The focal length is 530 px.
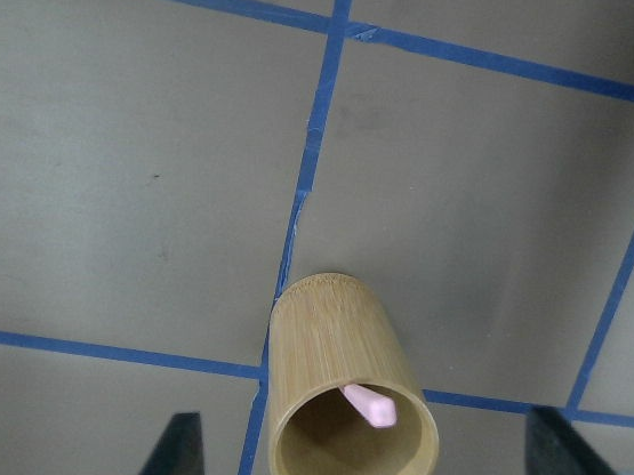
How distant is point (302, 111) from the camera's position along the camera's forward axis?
1.060 feet

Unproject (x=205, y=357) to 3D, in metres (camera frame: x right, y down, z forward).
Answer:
(-0.078, 0.084, 0.372)

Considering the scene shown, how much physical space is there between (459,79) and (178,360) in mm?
263

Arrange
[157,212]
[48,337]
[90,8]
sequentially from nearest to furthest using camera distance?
[90,8]
[157,212]
[48,337]

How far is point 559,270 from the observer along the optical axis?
1.212 feet

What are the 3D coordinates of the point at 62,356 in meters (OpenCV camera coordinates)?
(-0.173, 0.081, 0.364)

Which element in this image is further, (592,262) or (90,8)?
(592,262)

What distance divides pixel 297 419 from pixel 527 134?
0.746 ft

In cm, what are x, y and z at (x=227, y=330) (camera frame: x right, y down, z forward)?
(-6.1, 6.4, 36.7)

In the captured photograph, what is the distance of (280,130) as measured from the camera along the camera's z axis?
12.83 inches

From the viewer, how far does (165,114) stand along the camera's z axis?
31.8 cm

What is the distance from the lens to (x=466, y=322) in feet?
1.239

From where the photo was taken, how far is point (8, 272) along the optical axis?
1.125 feet

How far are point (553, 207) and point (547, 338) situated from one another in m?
0.100

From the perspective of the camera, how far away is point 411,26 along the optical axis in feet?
1.023

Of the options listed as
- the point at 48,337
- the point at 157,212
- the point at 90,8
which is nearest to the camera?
the point at 90,8

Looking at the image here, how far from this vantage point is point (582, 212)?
0.357 meters

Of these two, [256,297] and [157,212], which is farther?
[256,297]

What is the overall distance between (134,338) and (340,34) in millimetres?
239

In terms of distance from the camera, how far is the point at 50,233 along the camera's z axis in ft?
1.104

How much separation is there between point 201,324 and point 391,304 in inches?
5.15

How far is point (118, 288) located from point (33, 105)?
0.123m

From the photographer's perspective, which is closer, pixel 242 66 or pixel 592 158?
pixel 242 66
